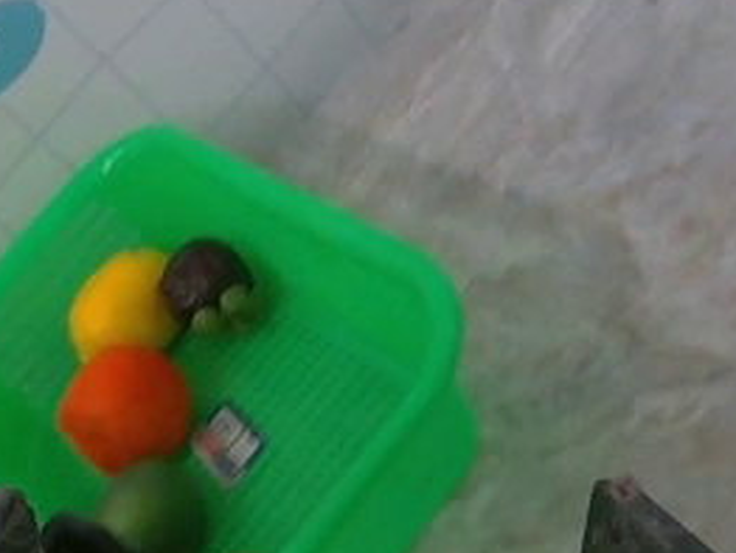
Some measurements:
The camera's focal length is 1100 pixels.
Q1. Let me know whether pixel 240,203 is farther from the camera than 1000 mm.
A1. No

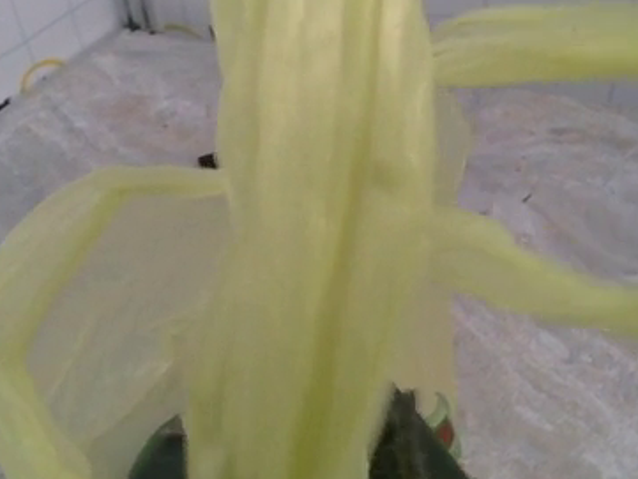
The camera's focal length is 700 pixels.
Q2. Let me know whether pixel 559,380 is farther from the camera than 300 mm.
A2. Yes

